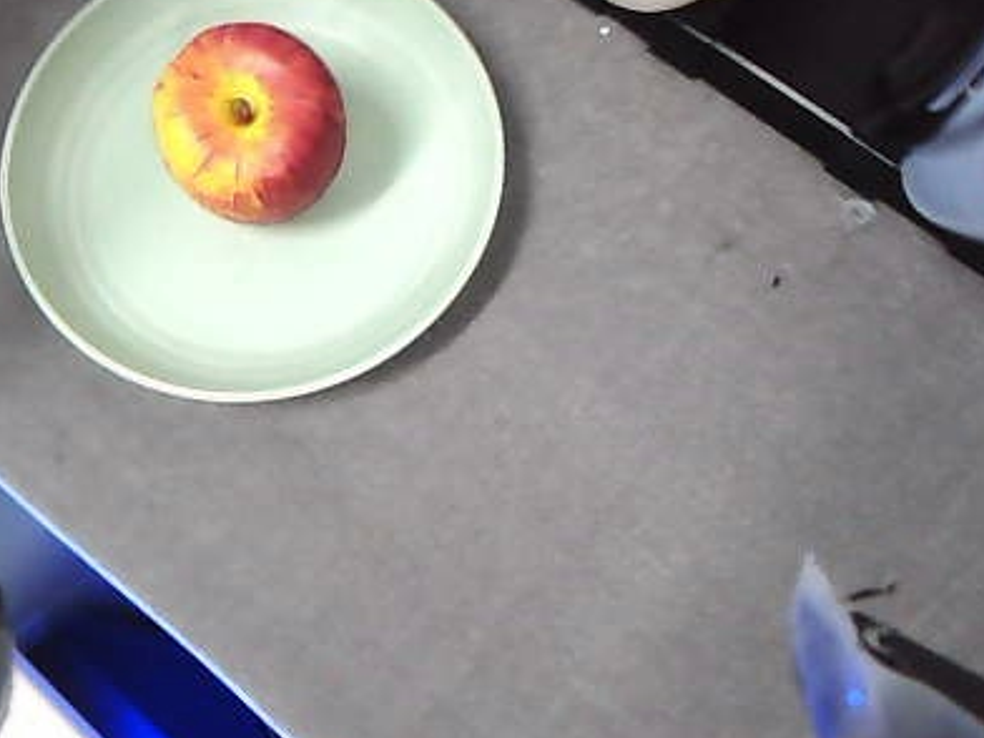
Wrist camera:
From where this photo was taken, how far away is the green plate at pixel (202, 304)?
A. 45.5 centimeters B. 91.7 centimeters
A
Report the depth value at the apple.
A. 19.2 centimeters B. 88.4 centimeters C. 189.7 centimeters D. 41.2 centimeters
D
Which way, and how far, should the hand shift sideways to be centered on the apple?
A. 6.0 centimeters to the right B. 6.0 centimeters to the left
B
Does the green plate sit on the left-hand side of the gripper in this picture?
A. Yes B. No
A
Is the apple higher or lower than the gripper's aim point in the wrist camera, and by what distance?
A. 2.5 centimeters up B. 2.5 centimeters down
A
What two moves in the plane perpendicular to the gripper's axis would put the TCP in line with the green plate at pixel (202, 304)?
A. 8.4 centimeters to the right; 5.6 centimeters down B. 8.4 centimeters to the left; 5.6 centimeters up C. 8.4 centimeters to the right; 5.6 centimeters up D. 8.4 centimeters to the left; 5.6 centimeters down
D
